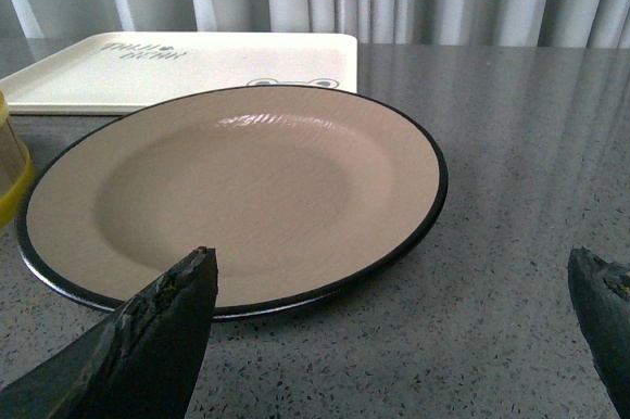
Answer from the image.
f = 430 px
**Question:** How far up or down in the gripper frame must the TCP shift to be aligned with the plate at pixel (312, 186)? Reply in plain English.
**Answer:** Shift 8.9cm down.

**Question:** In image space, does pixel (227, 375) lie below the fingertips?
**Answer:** Yes.

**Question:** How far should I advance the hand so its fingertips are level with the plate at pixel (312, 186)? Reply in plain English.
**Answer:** It's 16.8cm.

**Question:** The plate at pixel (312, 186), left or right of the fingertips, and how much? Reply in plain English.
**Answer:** Just about 3.2cm to the left.

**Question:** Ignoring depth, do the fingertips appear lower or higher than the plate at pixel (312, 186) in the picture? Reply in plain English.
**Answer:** The fingertips are lower in the picture.

